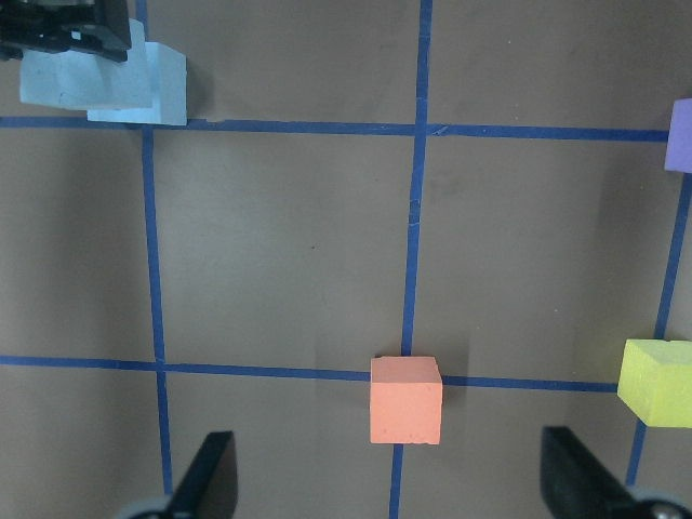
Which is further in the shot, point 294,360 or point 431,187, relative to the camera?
point 294,360

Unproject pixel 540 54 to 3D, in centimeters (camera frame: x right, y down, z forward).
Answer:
(15.9, -17.1, 42.3)

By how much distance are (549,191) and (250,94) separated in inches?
11.07

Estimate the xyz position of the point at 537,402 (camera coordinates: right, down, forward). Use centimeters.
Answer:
(18.4, 14.6, 49.7)

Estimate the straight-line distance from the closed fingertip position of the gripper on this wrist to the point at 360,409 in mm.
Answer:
361

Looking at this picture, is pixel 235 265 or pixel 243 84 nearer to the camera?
pixel 243 84

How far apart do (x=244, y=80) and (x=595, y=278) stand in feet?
1.203

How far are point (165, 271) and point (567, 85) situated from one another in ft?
1.320

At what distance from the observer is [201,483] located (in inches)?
4.56

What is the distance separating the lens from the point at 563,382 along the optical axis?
491 mm

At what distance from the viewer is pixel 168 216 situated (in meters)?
0.470

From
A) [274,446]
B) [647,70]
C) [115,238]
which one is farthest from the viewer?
[274,446]

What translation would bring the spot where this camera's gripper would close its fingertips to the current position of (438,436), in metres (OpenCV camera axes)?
(0.066, 0.100, 0.285)

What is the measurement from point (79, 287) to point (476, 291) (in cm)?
38.6

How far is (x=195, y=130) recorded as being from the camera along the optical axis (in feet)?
1.480

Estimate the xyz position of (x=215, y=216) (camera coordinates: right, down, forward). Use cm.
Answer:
(-12.8, -3.7, 46.8)

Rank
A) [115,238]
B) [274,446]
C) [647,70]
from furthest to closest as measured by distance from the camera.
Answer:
[274,446] → [115,238] → [647,70]

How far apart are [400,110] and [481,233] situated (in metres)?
0.133

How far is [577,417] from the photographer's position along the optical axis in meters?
0.499

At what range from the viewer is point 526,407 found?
499 millimetres

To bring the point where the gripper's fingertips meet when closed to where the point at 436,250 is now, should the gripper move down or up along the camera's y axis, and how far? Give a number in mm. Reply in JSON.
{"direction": "up", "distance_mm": 65}

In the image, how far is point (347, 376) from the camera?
19.68 inches

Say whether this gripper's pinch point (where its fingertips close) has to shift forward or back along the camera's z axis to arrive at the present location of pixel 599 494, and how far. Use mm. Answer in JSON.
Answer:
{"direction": "back", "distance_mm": 49}

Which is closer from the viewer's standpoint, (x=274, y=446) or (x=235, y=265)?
(x=235, y=265)

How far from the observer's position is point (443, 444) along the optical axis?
51.2cm

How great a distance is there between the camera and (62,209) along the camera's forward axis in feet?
1.553

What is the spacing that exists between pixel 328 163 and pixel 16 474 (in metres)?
0.484
